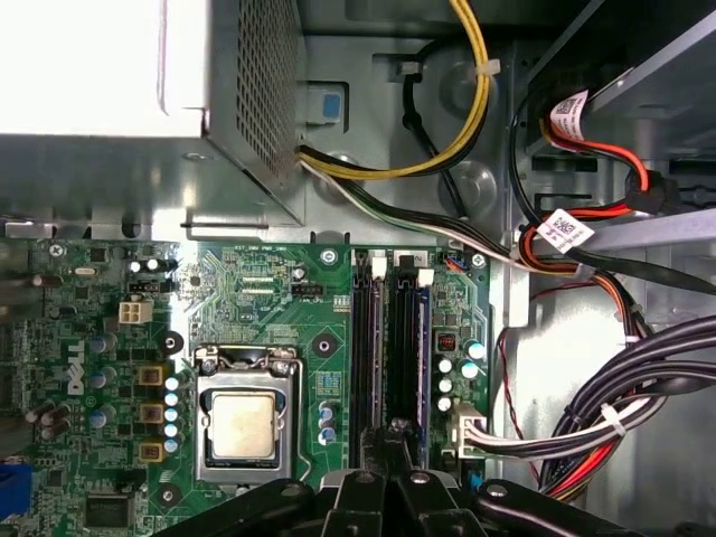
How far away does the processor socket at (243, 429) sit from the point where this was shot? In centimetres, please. 21.1 centimetres
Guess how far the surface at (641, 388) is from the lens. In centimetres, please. 16.5 centimetres
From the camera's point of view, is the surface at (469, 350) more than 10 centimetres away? yes
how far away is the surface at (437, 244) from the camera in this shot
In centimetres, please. 22.2 centimetres
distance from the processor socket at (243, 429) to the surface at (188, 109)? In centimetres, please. 17.2 centimetres
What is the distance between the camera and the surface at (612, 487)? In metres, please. 0.235 metres
